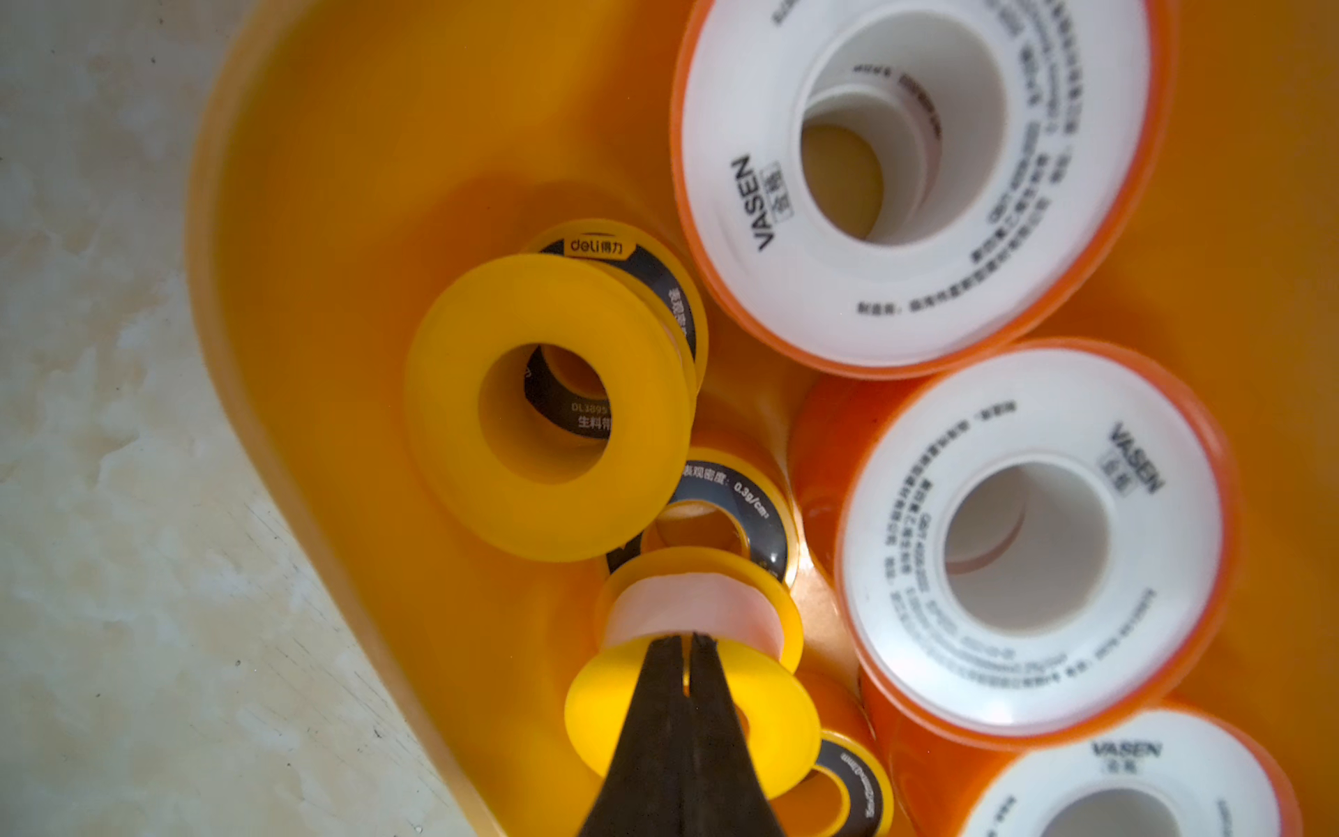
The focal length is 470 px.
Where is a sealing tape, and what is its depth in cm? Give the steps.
Pixel: (1020, 646)
Edge pixels: (991, 356), (1061, 741)
Span in pixels = √((1061 - 991)² + (741 - 356)²) = 391 px
True span ≈ 6.8 cm
Distance from the camera = focal length · true span / span in pixels = 470 · 6.8 / 391 = 8.2 cm
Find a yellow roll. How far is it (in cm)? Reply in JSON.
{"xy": [774, 704], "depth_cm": 9.3}
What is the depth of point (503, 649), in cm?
9.6
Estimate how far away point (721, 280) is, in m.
0.077
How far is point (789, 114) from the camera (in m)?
0.070
